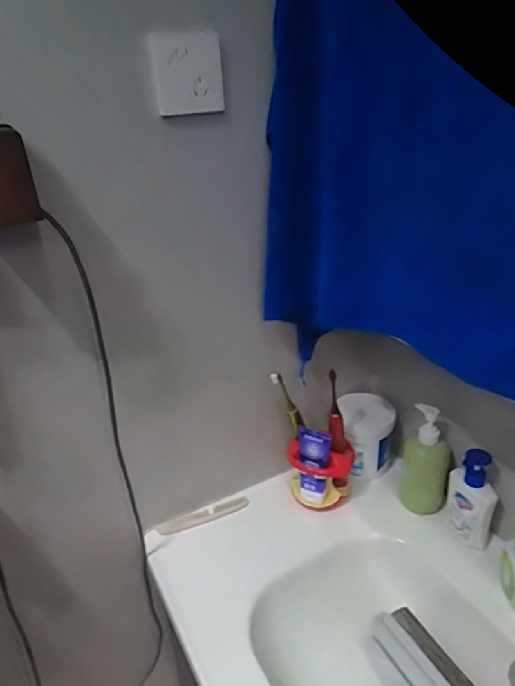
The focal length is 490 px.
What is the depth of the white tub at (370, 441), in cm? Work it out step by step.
Edge pixels: (358, 392), (375, 478)
Real span ≈ 16.6 cm
Span in the image = √((375 - 358)² + (478 - 392)²) = 88 px
Depth = focal length · real span / span in the image = 490 · 16.6 / 88 = 92.4 cm
